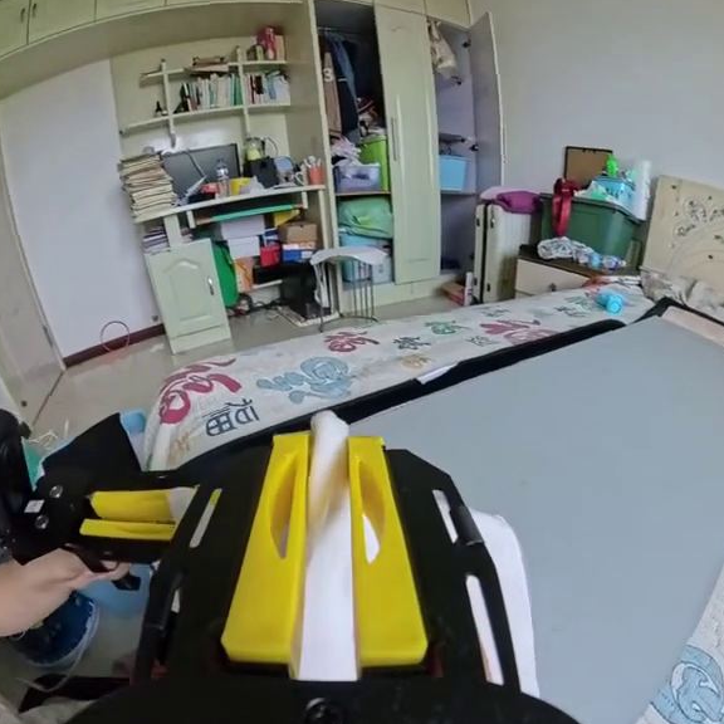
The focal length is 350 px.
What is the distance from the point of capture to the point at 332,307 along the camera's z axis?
121.77 inches

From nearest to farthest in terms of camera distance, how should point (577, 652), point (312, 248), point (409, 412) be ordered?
point (577, 652), point (409, 412), point (312, 248)

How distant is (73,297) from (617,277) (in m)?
4.308

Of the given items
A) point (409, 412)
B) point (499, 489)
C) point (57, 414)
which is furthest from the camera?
point (57, 414)

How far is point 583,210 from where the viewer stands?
2.148 meters

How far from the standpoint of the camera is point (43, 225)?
2353mm

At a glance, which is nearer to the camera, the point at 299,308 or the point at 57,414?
the point at 57,414

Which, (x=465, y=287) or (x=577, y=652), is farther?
(x=465, y=287)

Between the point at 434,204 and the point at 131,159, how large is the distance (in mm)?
2594

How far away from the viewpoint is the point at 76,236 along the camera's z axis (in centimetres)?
255.7

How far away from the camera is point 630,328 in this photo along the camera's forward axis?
1118 millimetres

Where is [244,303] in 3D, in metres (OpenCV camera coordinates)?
(-1.105, -0.588, 3.289)

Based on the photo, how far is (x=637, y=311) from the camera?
1386 mm

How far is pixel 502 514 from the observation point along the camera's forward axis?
38.8cm

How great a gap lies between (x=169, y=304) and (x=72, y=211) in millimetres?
1481

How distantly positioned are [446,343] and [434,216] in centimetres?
282.3

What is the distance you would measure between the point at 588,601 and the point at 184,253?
114.18 inches

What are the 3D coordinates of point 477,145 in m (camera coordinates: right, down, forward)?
(1.196, -2.281, 3.321)

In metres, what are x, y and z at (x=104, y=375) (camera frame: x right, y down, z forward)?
(-2.189, 0.010, 2.553)

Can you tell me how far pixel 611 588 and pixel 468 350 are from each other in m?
0.655

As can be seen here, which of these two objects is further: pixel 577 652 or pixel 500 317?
pixel 500 317

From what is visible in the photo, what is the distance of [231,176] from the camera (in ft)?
9.197

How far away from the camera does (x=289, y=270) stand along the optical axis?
3198mm
